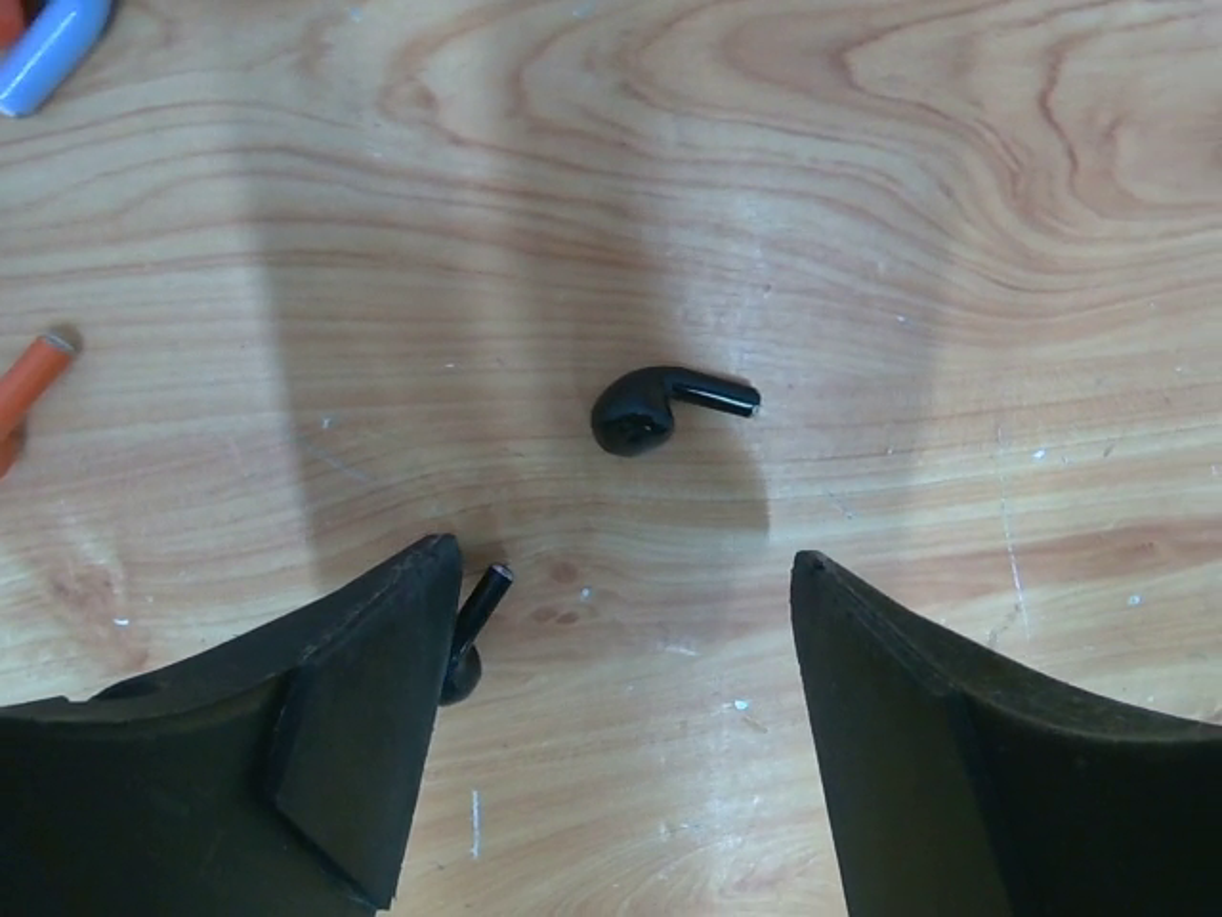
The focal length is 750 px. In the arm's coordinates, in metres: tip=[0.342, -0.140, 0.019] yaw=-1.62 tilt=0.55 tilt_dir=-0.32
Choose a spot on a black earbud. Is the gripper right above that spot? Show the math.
Black earbud: at (631, 419)
Spot straight below the gripper: (614, 540)
Offset right in the picture ≈ 0.002 m
Offset up in the picture ≈ 0.029 m
Picture right, in the arm's axes = (cos(yaw), sin(yaw)) = (cos(-1.62), sin(-1.62)) = (-0.049, -0.999)
Picture up, in the arm's axes = (-sin(yaw), cos(yaw)) = (0.999, -0.049)
Move = offset right × picture right + offset up × picture up = 0.002 × (-0.049, -0.999) + 0.029 × (0.999, -0.049) = (0.029, -0.003) m
Goal = tip + move = (0.342, -0.140) + (0.029, -0.003) = (0.371, -0.143) m
Distance to move = √(0.029² + (-0.003)²) = 0.029 m
Lined up (within 0.02 m)? 0.029 ≥ 0.02, so no
